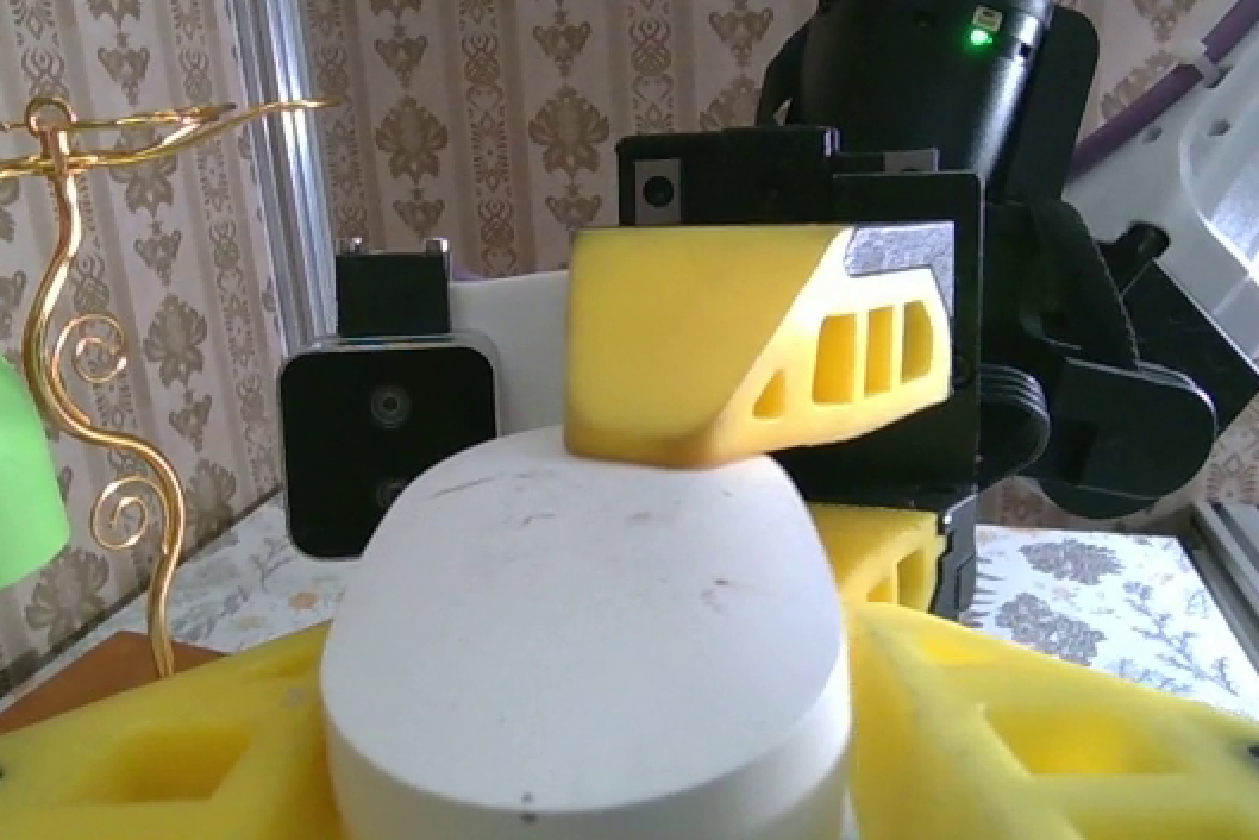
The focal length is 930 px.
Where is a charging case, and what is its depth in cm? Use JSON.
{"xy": [584, 655], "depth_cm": 6.4}
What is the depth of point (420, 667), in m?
0.06
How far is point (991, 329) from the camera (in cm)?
24.0
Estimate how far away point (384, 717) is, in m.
0.06
